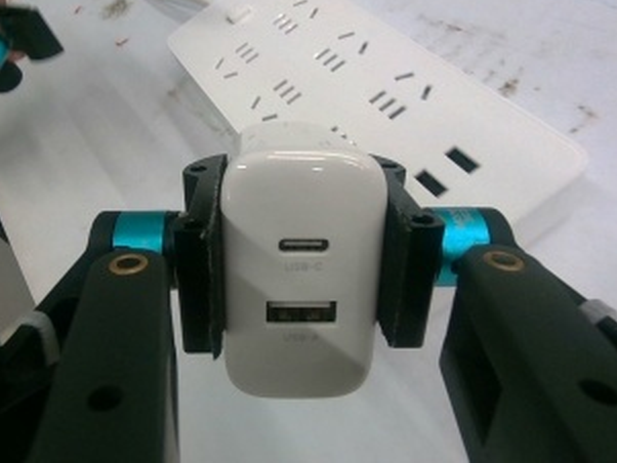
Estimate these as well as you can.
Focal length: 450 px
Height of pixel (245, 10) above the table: 3.0 cm.
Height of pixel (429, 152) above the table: 3.0 cm.
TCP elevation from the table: 8.0 cm.
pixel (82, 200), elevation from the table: 0.0 cm.
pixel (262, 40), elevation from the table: 3.0 cm.
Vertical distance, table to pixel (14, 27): 10.2 cm.
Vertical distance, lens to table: 17.6 cm.
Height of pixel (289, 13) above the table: 3.0 cm.
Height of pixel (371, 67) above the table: 3.0 cm.
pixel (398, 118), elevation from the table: 3.0 cm.
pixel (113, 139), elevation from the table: 0.0 cm.
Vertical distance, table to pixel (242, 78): 2.9 cm.
